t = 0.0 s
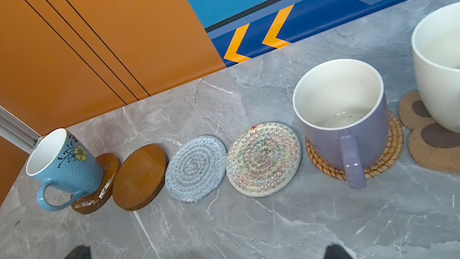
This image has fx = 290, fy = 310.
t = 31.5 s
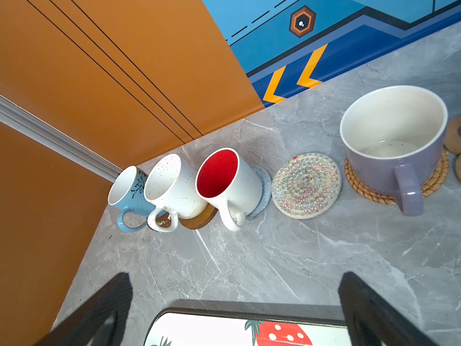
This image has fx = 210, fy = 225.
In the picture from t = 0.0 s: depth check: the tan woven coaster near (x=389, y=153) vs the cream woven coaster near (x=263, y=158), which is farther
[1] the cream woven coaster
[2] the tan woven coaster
[1]

